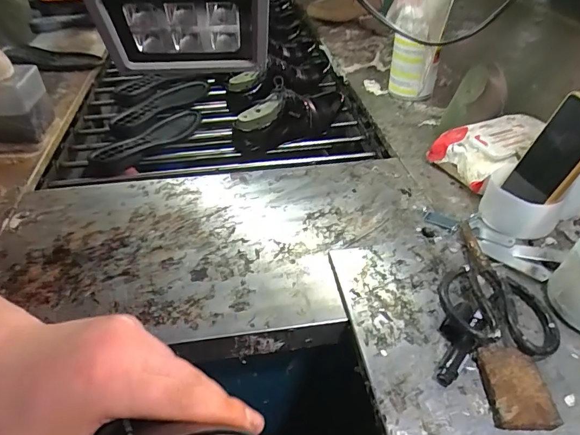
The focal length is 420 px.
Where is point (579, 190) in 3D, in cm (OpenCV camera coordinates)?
(34.8, -3.2, 51.4)

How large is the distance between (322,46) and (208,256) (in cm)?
88.1

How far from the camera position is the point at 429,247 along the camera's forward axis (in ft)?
1.676

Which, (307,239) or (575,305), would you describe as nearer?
(575,305)

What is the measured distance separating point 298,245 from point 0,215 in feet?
1.423

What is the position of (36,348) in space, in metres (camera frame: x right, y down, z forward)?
(-0.139, 0.072, 0.227)

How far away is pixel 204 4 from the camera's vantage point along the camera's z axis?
0.279m

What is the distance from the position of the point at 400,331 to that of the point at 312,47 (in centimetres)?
94.1

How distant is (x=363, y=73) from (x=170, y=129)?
0.450 metres

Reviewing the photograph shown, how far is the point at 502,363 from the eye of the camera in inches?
15.09

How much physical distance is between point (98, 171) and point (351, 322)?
0.569 meters

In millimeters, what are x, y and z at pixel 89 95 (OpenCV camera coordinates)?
(-503, -305, 1039)

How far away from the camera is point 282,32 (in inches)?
45.52

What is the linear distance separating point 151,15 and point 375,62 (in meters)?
0.822

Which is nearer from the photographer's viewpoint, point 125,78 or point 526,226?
point 526,226

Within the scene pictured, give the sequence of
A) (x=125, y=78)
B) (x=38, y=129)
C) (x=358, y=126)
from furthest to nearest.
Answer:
1. (x=125, y=78)
2. (x=358, y=126)
3. (x=38, y=129)

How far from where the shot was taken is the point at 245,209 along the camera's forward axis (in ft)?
1.945

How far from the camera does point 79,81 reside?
102.1 cm

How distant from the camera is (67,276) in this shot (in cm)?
49.8

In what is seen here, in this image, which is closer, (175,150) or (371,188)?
(371,188)

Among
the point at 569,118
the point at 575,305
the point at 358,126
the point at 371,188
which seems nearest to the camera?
the point at 575,305

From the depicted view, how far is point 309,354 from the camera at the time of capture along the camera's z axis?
22.64 inches

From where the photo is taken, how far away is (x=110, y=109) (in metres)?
0.995
